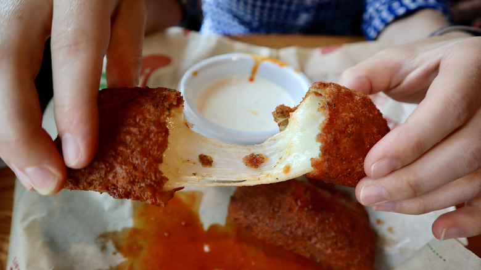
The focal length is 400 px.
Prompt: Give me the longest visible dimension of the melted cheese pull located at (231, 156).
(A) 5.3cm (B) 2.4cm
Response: (A)

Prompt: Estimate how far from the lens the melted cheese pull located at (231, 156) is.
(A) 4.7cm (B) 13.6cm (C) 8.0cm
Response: (B)

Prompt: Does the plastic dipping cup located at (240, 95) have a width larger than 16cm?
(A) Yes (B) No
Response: (B)

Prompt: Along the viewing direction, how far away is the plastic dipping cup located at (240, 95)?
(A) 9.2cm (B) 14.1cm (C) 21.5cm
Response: (C)

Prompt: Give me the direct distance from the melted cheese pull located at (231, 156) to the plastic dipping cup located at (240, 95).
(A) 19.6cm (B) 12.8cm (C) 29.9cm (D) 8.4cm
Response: (D)

